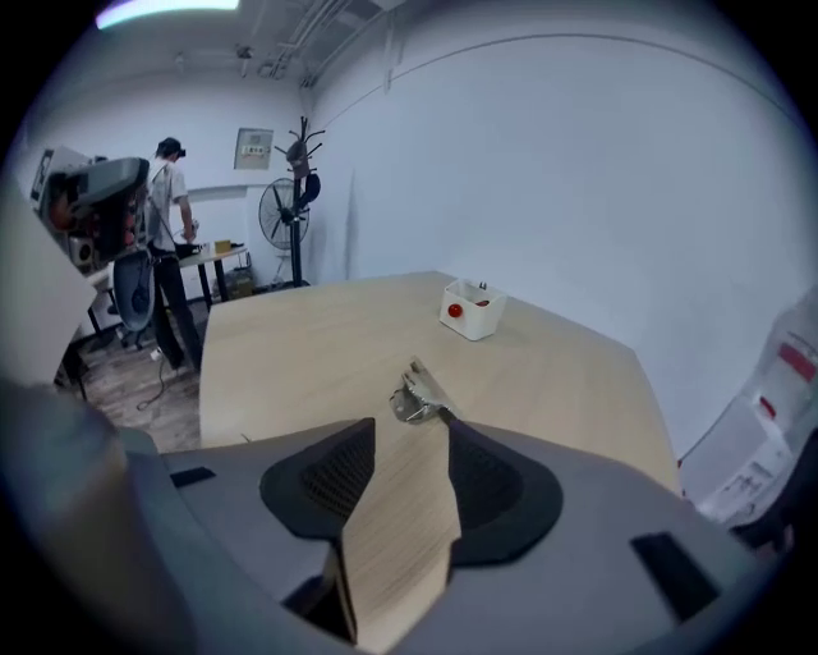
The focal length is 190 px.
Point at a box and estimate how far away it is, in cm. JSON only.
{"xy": [472, 308], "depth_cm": 40.0}
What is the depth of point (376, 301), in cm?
56.8
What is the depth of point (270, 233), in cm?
190.8
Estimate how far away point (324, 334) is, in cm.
38.2
